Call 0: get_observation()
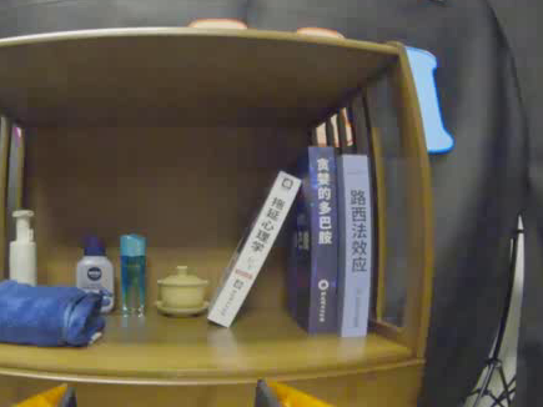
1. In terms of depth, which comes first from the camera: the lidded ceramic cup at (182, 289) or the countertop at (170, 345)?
the countertop
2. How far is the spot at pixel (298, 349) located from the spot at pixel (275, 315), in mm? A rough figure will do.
roughly 188 mm
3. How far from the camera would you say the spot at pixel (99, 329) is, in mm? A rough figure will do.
roughly 437 mm
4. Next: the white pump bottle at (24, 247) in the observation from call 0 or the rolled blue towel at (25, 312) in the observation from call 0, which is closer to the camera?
the rolled blue towel
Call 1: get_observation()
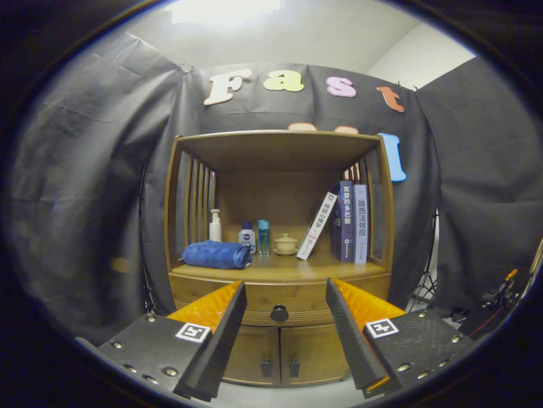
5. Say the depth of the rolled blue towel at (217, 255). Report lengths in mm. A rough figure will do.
roughly 436 mm
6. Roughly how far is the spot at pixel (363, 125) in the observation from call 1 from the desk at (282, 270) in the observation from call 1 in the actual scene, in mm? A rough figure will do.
roughly 890 mm
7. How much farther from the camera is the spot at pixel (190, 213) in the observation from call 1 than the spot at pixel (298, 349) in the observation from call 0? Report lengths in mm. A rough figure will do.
131 mm
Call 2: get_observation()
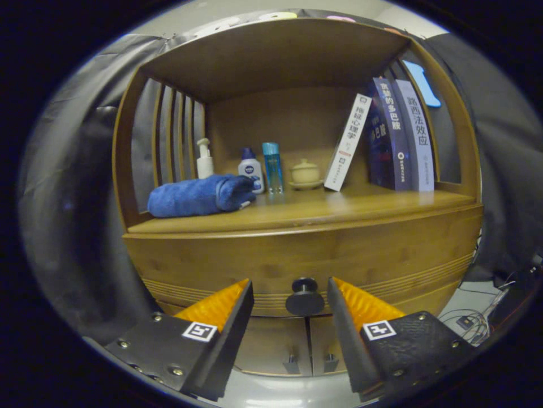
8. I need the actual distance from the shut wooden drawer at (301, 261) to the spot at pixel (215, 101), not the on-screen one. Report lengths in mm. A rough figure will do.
roughly 595 mm
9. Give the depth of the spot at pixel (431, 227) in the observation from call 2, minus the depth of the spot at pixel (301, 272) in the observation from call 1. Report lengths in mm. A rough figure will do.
-258 mm
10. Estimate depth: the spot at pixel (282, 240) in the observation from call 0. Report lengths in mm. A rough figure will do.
roughly 717 mm
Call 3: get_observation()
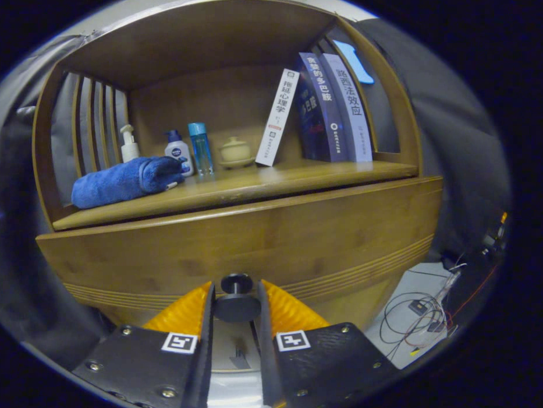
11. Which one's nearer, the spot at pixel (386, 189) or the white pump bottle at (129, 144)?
the spot at pixel (386, 189)
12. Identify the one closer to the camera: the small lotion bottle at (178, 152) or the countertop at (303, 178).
the countertop
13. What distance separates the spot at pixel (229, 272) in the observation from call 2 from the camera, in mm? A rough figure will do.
roughly 191 mm
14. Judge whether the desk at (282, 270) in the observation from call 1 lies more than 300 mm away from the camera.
yes
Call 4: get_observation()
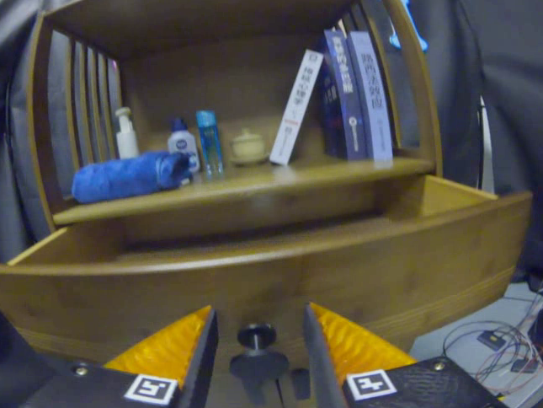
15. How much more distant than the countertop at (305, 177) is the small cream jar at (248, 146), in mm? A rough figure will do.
roughly 200 mm
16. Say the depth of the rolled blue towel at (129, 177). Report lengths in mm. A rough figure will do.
roughly 338 mm
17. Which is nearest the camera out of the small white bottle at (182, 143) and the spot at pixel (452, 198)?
the spot at pixel (452, 198)
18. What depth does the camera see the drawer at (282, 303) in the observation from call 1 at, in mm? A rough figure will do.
roughly 342 mm
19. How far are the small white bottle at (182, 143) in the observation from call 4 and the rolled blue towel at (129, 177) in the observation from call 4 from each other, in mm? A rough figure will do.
roughly 237 mm
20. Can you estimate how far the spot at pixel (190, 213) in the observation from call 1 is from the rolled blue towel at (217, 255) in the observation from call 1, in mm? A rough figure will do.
roughly 199 mm
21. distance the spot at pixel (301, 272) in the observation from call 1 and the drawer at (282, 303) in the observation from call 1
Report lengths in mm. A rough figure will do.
roughly 99 mm
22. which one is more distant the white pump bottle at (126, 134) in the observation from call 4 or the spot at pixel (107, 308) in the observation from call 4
the white pump bottle at (126, 134) in the observation from call 4
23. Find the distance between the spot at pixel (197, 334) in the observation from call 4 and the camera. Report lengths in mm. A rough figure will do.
roughly 106 mm
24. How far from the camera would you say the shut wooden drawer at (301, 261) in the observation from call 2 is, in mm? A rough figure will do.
roughly 176 mm
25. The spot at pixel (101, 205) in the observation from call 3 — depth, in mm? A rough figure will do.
roughly 197 mm
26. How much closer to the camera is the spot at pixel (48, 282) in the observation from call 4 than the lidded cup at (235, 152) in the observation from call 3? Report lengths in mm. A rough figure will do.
266 mm
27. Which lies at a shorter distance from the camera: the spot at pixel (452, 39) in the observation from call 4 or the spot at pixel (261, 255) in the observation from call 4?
the spot at pixel (261, 255) in the observation from call 4
